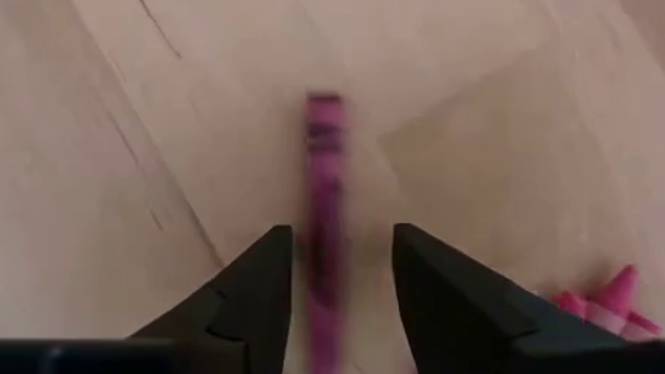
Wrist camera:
Q1. Can you estimate how far the pale wood table at x=62, y=115 is from the point at x=474, y=183, in inches? A rough figure will do. Reply in plain English.
A1. It comes to 4 in.

Q2. How much distance separates the camera from the point at x=428, y=345, in inches? A rough figure will do. Reply in plain English.
A2. It's roughly 3 in from the lens.

Q3. Is the point at x=474, y=183 or is the point at x=251, y=309 the farther one from the camera? Reply in plain English.
A3. The point at x=474, y=183 lies farther out.

Q4. Let me check the distance from the point at x=251, y=309 to the point at x=587, y=32. Measure in inches. A rough figure will do. Reply in plain English.
A4. I get 4 in.

